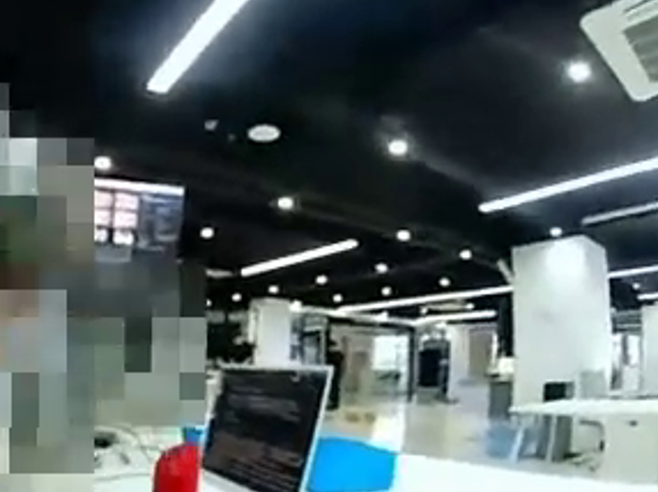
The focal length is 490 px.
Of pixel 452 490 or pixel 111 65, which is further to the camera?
pixel 111 65

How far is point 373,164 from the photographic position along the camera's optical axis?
4575 millimetres

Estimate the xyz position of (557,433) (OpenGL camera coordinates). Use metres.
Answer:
(2.730, -1.944, -4.809)

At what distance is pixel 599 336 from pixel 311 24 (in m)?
5.307

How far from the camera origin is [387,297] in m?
6.660

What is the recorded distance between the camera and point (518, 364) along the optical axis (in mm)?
6321

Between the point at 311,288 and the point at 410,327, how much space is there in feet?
4.884

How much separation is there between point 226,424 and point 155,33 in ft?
8.701

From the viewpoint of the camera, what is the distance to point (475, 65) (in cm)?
327.2

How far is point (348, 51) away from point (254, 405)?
2.818 metres

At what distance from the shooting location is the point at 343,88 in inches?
138.18

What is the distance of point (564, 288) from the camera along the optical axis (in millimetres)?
6199

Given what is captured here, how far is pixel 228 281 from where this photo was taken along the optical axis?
5.790 meters

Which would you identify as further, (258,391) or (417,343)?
(417,343)

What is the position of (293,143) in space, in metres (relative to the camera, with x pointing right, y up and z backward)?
(-0.282, 0.882, -4.151)

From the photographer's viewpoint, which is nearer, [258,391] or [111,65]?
[258,391]

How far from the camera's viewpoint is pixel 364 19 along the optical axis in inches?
112.39

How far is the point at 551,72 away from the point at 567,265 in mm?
3697

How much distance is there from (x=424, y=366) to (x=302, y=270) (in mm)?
2110

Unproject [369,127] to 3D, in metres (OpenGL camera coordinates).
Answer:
(0.369, 0.981, -4.002)

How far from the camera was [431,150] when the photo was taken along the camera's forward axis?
4.382 meters

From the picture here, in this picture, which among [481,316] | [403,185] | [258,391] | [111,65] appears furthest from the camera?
[481,316]

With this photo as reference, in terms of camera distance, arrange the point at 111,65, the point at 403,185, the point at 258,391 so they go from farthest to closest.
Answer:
the point at 403,185
the point at 111,65
the point at 258,391
